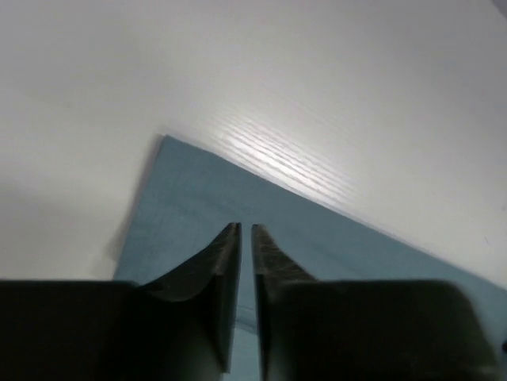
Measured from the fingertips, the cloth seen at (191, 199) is 5.0 in away.
